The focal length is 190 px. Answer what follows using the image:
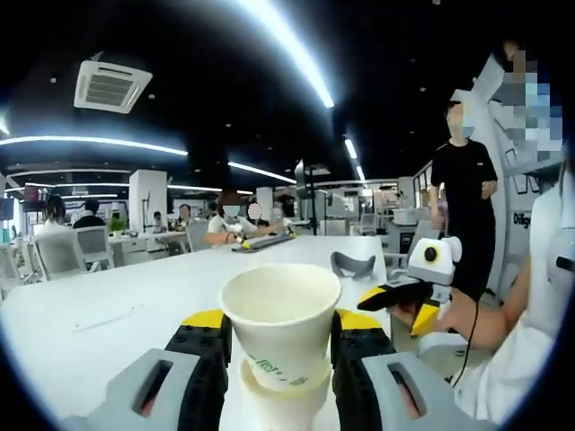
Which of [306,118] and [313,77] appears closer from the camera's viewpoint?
[313,77]

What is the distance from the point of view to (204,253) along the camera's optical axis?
1.126m

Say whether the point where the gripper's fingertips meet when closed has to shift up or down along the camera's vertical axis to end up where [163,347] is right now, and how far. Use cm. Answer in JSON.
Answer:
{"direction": "down", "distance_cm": 17.9}

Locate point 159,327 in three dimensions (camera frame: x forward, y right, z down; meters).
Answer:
(0.308, -0.283, 0.227)

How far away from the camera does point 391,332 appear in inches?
11.52

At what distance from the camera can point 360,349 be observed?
6.7cm

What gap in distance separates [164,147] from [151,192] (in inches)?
64.01

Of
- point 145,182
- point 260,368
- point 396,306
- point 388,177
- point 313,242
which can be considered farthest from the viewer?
point 388,177

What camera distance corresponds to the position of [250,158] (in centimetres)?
454.6

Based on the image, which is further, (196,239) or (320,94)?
(320,94)

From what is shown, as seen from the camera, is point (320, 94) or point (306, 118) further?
point (306, 118)

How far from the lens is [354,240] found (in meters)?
1.424

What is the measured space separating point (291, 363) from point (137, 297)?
59.4 centimetres

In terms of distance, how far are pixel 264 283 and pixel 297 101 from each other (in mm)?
2947

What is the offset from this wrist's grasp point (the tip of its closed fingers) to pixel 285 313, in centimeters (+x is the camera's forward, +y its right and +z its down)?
(0.5, 0.2, 1.5)

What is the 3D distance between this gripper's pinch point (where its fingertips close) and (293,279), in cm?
1.5

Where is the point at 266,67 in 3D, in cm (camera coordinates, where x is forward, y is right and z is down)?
(163.0, -23.3, -181.7)

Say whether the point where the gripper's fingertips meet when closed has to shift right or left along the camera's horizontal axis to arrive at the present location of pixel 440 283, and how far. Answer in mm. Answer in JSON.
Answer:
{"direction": "right", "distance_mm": 223}

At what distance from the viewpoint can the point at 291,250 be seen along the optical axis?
46.69 inches

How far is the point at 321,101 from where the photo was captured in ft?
7.311

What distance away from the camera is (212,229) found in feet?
4.850

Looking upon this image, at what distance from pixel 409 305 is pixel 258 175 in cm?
543.3

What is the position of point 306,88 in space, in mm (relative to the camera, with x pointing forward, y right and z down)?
(2088, 275, -1857)

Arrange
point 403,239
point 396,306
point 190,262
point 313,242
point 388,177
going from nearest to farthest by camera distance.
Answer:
point 396,306, point 190,262, point 313,242, point 403,239, point 388,177

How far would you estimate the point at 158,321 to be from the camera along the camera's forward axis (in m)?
0.328

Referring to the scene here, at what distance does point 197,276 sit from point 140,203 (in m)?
4.579

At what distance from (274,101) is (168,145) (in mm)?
2384
